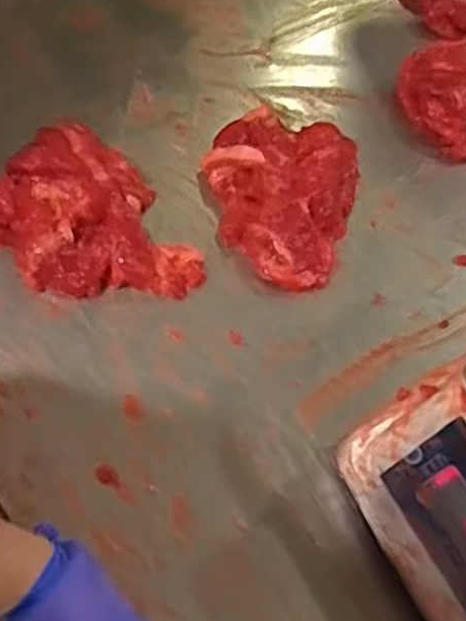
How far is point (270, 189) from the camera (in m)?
0.652
